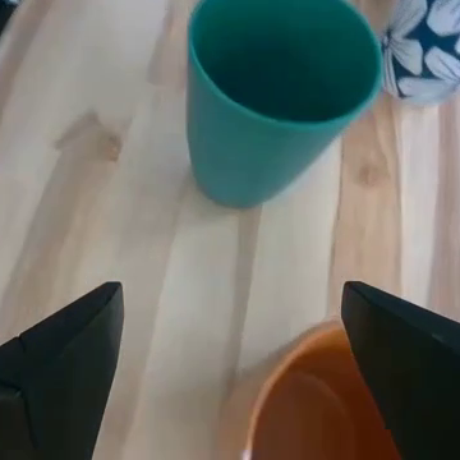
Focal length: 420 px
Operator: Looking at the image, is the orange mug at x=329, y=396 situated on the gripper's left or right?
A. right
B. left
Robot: A
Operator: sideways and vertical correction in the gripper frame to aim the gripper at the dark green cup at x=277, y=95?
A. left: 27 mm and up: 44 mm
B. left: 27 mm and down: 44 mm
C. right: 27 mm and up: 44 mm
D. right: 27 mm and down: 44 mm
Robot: C
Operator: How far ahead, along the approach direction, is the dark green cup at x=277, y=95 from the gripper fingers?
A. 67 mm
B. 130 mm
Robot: B
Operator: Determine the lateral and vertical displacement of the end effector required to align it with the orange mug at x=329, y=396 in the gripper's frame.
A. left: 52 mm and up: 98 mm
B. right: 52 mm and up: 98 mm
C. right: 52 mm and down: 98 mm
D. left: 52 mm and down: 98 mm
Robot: C
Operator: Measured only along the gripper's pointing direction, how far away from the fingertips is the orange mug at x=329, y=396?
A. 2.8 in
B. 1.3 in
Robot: A
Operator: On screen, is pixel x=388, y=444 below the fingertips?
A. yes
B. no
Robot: A
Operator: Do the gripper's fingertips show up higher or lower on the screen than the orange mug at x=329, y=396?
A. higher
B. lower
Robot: A
